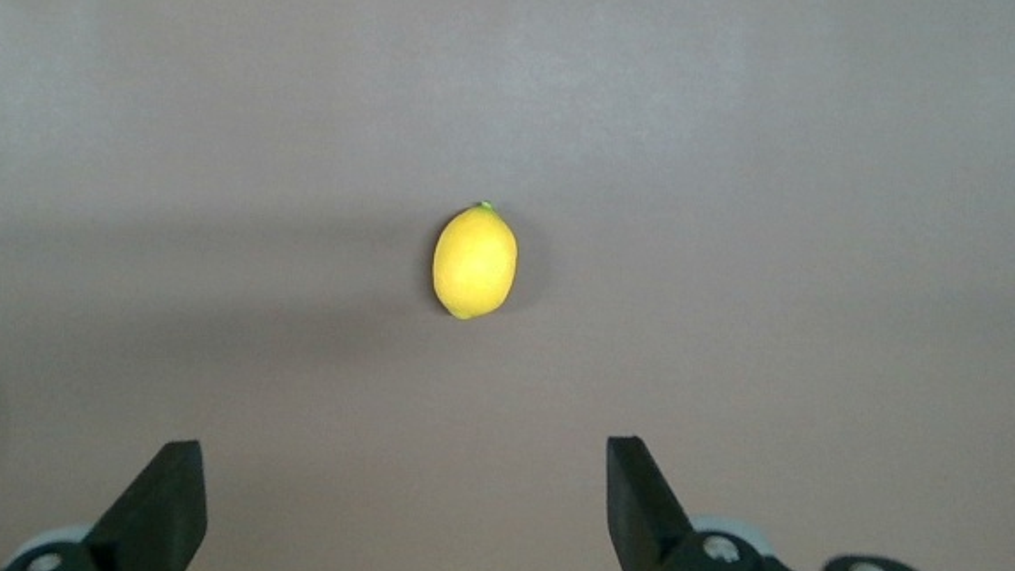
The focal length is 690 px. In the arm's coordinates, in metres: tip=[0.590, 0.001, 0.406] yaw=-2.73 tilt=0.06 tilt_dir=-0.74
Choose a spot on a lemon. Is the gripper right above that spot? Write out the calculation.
Lemon: at (473, 258)
Going straight down, the gripper lands at: (445, 246)
Gap right in the picture ≈ 0.022 m
Gap up in the picture ≈ -0.007 m
Picture right, in the arm's axes = (cos(yaw), sin(yaw)) = (cos(-2.73), sin(-2.73)) = (-0.916, -0.400)
Picture up, in the arm's axes = (-sin(yaw), cos(yaw)) = (0.400, -0.916)
Move = gap right * picture right + gap up * picture up = 0.022 * (-0.916, -0.400) + (-0.007) * (0.400, -0.916) = (-0.023, -0.002) m
Target = tip + move = (0.590, 0.001) + (-0.023, -0.002) = (0.567, -0.001) m
Distance to move = sqrt((-0.023)^2 + (-0.002)^2) = 0.023 m
Lined up (within 0.02 m)? 0.023 >= 0.02, so no
